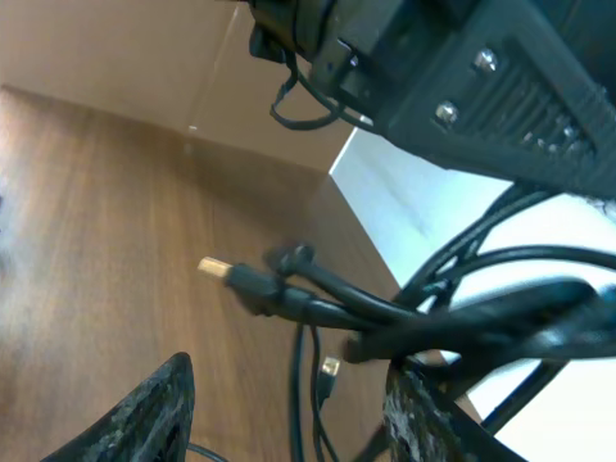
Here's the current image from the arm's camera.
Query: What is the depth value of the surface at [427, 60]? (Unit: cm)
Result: 15.5
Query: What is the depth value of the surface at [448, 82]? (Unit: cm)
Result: 15.3
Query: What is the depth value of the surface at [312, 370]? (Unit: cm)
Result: 61.5
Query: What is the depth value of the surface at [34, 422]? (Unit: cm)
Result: 39.5
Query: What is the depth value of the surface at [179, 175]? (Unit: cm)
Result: 85.3
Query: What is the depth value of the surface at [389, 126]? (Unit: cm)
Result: 16.4
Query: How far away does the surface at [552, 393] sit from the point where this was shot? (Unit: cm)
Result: 62.2
